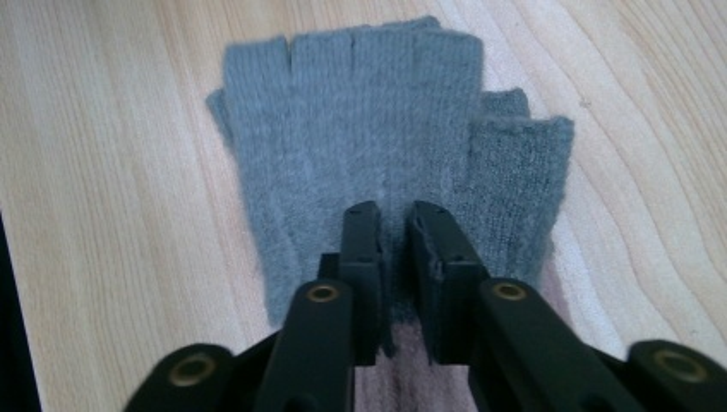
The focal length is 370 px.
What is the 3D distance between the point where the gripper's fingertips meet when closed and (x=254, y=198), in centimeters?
4.2

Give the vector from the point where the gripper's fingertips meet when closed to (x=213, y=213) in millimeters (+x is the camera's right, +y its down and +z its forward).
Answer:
(-67, -3, 33)

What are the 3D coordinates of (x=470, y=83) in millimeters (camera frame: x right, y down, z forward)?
(32, -36, 110)

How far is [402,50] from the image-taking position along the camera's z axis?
108mm

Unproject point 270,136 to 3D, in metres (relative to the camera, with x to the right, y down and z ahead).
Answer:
(-0.028, -0.021, 0.111)

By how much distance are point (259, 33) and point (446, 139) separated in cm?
9.5

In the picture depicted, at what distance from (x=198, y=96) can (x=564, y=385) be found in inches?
6.06

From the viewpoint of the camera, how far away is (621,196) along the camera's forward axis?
0.456ft

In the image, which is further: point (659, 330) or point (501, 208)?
point (659, 330)

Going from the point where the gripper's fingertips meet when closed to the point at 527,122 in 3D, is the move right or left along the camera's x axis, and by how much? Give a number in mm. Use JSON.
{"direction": "right", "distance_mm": 35}

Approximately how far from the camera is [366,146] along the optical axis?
10.7 cm

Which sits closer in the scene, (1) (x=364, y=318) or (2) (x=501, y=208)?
(1) (x=364, y=318)

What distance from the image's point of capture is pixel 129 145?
15.0 centimetres

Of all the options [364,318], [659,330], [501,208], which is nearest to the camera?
[364,318]

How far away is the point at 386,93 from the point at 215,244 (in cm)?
8.8

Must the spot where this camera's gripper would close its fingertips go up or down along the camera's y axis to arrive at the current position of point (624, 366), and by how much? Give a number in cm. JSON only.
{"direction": "down", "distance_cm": 1.8}

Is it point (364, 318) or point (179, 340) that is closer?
point (364, 318)

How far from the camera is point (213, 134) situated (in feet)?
0.49

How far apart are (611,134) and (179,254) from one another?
17.3 cm

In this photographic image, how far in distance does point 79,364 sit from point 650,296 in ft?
0.71

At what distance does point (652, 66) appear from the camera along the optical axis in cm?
14.4

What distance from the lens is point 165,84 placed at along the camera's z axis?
15.2 cm

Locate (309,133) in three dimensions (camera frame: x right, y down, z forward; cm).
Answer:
(-1.6, -2.1, 11.0)

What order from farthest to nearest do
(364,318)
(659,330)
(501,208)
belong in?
(659,330), (501,208), (364,318)

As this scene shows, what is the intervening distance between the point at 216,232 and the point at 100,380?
0.07m

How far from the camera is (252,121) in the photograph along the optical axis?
0.11 meters

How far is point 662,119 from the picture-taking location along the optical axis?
14.1 cm
